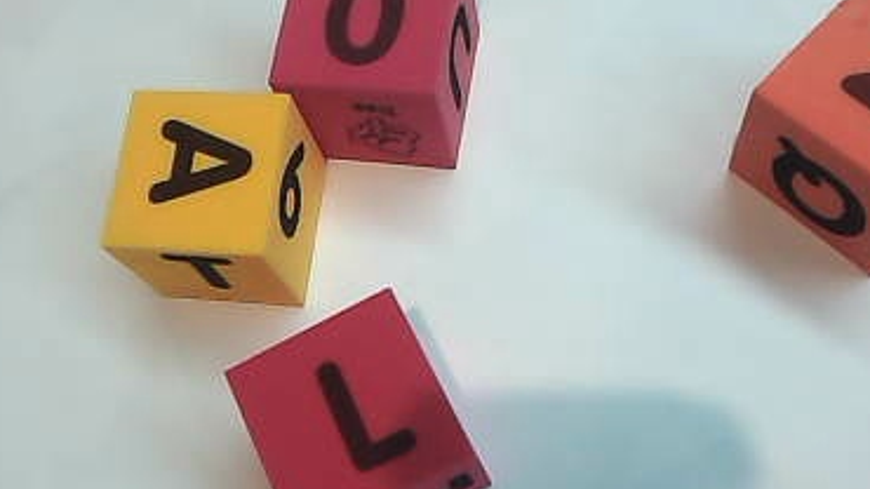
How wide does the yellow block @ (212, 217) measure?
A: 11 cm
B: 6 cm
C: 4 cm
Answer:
B
